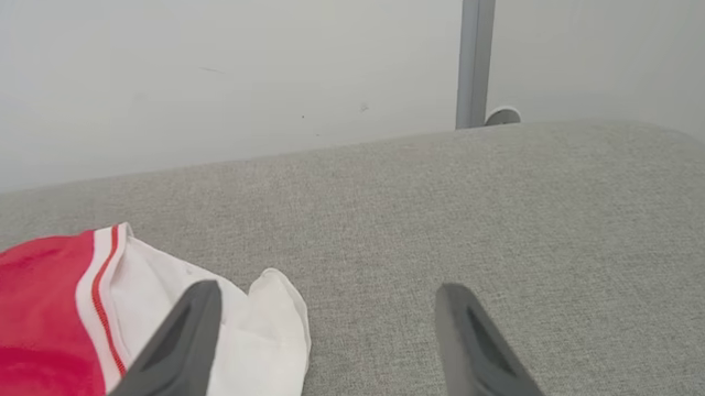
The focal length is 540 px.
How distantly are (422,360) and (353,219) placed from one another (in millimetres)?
108

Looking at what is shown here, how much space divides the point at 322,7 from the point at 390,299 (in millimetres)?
330

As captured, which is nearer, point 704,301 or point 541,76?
point 704,301

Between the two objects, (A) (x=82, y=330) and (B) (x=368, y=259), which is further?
(B) (x=368, y=259)

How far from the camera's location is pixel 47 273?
24.6 centimetres

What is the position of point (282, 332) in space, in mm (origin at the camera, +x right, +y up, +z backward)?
(-29, -57, -228)

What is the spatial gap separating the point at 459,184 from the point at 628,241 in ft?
0.332

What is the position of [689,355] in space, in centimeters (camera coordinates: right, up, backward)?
(14.5, -6.8, -24.2)

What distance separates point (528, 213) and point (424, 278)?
0.085m

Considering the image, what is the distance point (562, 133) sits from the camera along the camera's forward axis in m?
0.419

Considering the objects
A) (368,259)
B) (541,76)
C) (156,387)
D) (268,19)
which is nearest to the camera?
(156,387)

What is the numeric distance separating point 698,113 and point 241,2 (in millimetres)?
595

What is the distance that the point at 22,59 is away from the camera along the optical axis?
484 mm

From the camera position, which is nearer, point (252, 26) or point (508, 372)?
point (508, 372)

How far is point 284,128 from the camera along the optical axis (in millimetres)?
570

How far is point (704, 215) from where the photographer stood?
0.323 meters

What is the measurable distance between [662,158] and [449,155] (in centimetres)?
13.9

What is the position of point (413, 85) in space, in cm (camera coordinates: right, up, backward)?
(6.2, 11.5, -56.7)

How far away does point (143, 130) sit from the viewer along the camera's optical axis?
21.42 inches

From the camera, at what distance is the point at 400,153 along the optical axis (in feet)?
1.304

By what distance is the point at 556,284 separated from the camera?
0.915 ft

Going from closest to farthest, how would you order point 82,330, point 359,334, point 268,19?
point 82,330
point 359,334
point 268,19

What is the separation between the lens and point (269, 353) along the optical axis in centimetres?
22.1
